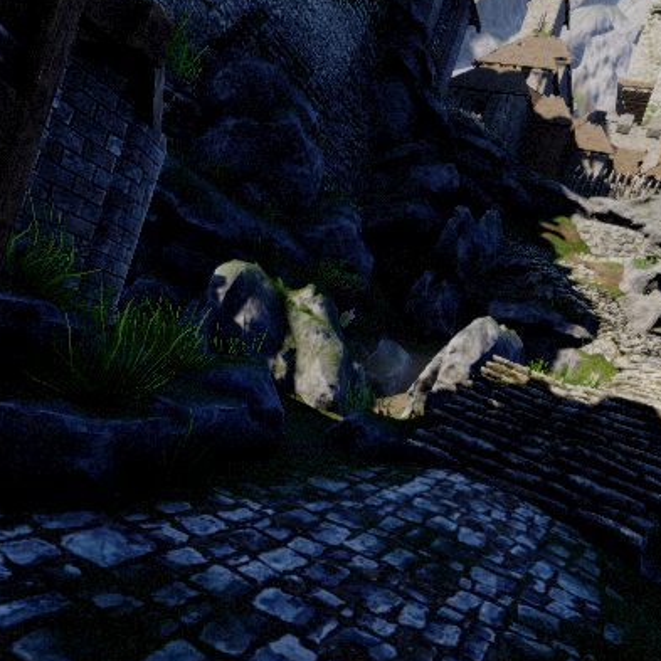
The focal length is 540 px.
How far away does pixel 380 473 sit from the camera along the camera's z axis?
6612mm

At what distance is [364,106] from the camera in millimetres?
28037

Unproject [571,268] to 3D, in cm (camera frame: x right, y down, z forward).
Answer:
(1174, -298, 2553)

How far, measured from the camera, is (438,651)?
9.93 ft

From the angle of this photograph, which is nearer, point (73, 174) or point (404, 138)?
point (73, 174)

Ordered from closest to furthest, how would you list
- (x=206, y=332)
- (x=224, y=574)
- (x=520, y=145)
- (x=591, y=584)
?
(x=224, y=574)
(x=591, y=584)
(x=206, y=332)
(x=520, y=145)

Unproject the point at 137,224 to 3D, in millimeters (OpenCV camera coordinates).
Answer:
(-2394, -1274, 7512)

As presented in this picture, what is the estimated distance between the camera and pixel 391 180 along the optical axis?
97.0 feet

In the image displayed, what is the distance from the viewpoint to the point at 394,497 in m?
5.74

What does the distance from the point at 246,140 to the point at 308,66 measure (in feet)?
26.1

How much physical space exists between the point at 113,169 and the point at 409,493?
15.6 feet

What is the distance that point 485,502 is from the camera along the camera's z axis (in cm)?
612

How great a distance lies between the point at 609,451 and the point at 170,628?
7.23 meters

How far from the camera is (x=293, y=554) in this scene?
3.94 metres

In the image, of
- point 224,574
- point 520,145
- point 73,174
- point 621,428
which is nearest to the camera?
point 224,574

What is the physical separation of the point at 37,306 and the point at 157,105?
361 cm

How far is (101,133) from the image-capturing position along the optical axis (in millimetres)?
6226

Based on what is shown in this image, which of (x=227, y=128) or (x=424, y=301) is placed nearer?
(x=227, y=128)

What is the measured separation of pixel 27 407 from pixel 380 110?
27.7m

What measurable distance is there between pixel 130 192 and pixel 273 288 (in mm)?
6830

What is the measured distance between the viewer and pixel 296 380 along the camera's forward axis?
1284cm

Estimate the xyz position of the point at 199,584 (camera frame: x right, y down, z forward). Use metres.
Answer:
(-0.80, 1.56, 3.24)

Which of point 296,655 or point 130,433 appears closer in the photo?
point 296,655
